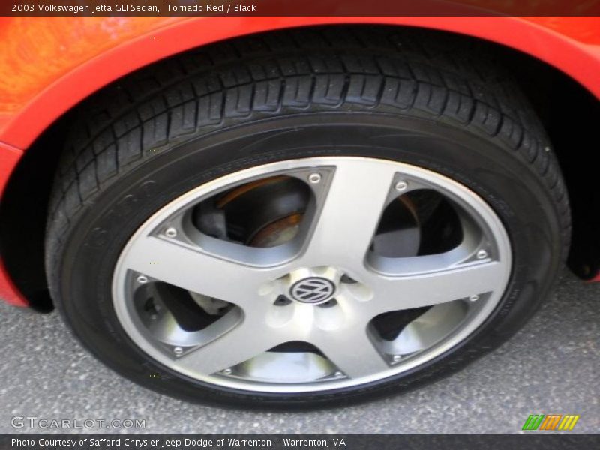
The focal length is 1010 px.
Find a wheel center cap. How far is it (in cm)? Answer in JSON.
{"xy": [313, 290], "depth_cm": 125.4}
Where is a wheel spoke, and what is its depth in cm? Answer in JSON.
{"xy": [196, 271], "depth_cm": 121.4}
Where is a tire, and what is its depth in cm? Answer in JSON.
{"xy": [298, 125], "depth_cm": 109.0}
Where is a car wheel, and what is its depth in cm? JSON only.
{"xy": [305, 220], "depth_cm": 119.8}
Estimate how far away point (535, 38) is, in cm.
102.9
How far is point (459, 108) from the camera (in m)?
1.115
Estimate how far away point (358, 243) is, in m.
1.197
